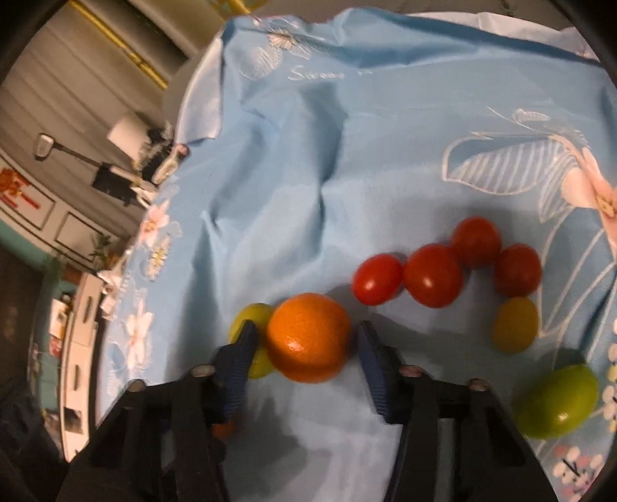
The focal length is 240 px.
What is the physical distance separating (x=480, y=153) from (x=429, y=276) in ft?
0.27

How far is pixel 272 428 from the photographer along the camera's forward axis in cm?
12.4

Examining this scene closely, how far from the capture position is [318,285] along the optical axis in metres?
0.15

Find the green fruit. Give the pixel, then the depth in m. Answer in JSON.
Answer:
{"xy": [262, 364], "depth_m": 0.128}

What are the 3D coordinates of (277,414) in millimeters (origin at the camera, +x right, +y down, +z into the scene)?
(-19, 93, 127)

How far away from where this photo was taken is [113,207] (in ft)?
4.73

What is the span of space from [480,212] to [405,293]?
64 millimetres

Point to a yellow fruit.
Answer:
[516, 325]

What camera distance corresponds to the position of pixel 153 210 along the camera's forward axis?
0.38 metres

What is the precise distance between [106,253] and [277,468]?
240.1cm

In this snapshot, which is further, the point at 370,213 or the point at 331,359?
the point at 370,213

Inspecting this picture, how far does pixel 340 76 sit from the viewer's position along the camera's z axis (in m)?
0.29

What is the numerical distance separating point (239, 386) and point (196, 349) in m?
0.11

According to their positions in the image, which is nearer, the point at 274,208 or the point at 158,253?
the point at 274,208

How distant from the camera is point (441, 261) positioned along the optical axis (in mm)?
98

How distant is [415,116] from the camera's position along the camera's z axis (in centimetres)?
16.8

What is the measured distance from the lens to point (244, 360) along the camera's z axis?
0.09 m

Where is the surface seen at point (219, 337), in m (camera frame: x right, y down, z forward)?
(-0.070, 0.057, 0.174)

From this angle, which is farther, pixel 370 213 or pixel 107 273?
pixel 107 273
